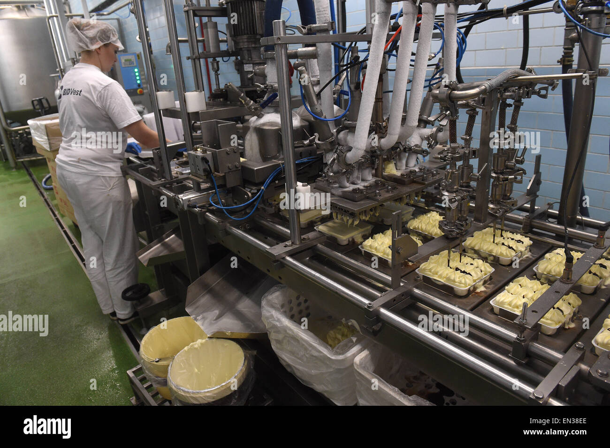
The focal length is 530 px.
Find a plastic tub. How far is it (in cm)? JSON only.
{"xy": [310, 346], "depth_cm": 190.8}
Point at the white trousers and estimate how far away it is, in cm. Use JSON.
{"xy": [105, 235], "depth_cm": 299.1}
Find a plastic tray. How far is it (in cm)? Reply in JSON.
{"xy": [453, 287], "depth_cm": 169.7}
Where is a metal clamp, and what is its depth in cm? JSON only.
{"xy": [559, 374], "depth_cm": 133.9}
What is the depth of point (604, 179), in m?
2.971
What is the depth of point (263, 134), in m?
2.217
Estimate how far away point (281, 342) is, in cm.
205.6
